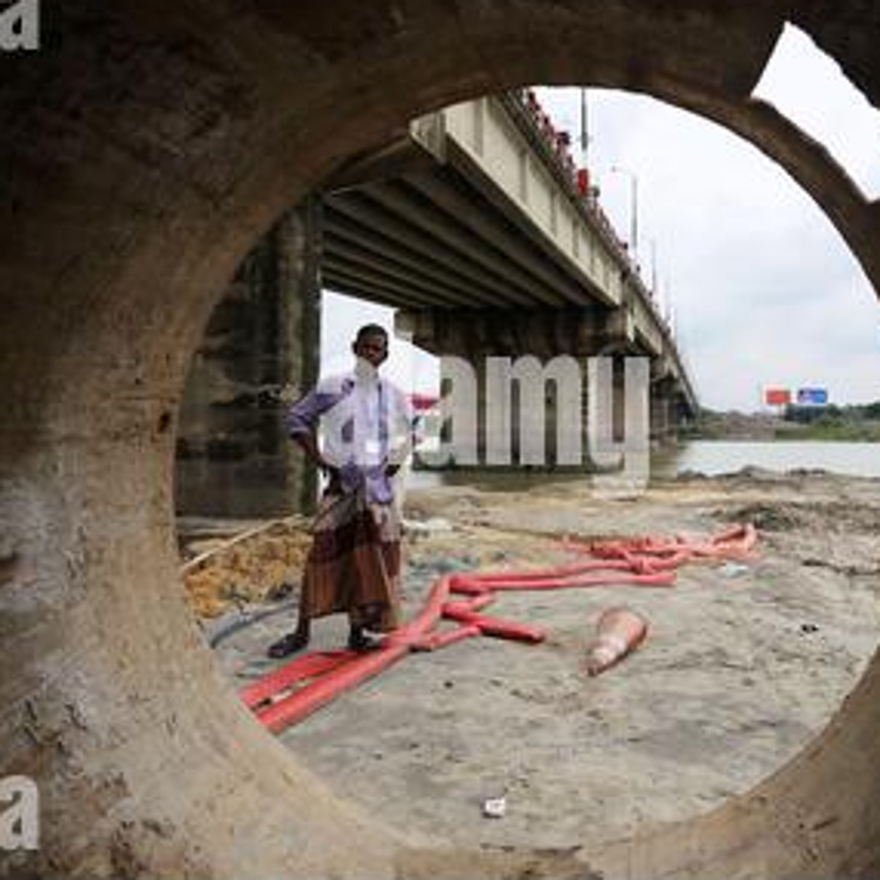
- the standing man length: 5.2 ft
